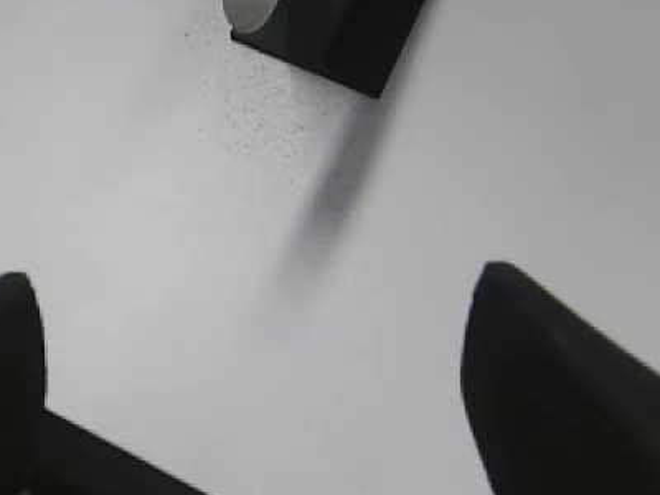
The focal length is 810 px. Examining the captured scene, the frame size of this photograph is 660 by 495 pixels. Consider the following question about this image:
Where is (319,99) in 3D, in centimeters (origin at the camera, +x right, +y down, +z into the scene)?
(-0.5, -7.0, 37.9)

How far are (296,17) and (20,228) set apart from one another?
0.500ft

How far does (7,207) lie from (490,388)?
28.9cm

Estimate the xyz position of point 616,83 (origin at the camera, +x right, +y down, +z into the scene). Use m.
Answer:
(0.136, -0.079, 0.395)

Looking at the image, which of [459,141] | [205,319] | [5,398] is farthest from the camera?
[459,141]

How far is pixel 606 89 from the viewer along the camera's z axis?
0.394 metres

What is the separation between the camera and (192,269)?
35.0 centimetres

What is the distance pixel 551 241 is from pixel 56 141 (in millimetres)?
227

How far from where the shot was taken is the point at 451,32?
396 millimetres

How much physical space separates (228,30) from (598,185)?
0.187 m

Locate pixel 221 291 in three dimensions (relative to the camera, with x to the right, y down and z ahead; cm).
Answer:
(-4.6, 1.9, 34.9)

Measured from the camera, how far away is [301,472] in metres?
0.331

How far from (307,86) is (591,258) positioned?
0.148 meters

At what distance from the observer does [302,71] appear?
0.383 meters

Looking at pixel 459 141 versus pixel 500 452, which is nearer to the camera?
pixel 500 452

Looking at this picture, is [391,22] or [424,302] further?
[391,22]

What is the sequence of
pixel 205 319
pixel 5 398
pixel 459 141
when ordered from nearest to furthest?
pixel 5 398, pixel 205 319, pixel 459 141

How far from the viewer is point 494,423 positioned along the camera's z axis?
0.116m

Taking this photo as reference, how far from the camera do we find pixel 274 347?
0.344m

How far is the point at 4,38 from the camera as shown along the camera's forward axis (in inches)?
14.73

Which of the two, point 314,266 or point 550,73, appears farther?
point 550,73

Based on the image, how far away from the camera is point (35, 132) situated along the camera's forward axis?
0.362m

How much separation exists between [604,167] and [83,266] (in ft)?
0.784
